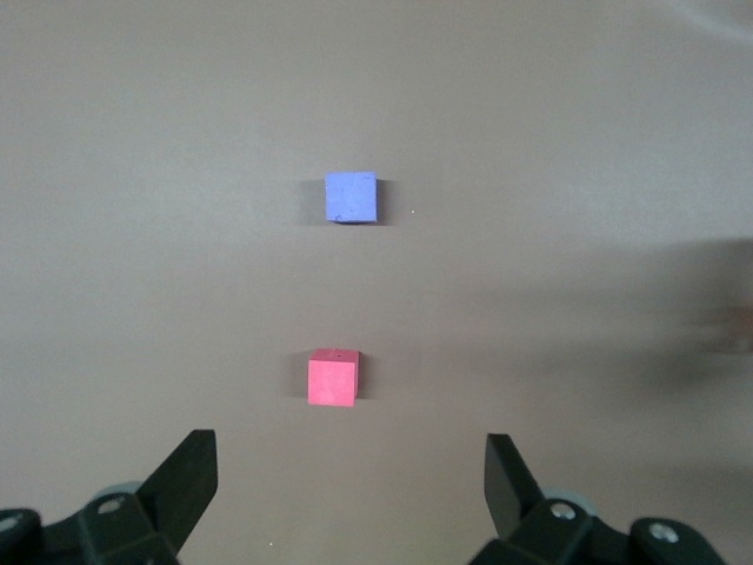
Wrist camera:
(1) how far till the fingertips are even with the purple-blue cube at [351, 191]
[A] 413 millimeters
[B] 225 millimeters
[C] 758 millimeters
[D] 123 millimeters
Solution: A
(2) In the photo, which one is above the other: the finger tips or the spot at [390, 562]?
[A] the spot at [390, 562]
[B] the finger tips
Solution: B
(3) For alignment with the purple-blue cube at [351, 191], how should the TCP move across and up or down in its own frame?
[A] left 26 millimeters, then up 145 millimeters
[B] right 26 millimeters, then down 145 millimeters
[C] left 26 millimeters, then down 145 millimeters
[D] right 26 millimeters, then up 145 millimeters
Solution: A
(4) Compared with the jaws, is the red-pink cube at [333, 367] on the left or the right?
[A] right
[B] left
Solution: B
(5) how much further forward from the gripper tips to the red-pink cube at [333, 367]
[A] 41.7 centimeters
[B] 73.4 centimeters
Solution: A
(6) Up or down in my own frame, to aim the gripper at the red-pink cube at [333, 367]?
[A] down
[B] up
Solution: A
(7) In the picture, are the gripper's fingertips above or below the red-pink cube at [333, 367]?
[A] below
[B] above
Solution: A
